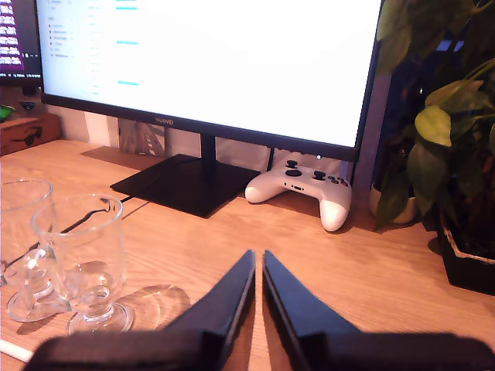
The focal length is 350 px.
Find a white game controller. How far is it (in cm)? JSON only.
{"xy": [305, 189], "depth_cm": 48.9}
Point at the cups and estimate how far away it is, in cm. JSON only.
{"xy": [23, 240], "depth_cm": 27.8}
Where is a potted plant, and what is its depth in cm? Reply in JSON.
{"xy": [441, 131], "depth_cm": 34.3}
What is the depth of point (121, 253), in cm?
27.7
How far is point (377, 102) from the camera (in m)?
0.512
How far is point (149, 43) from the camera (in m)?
0.472
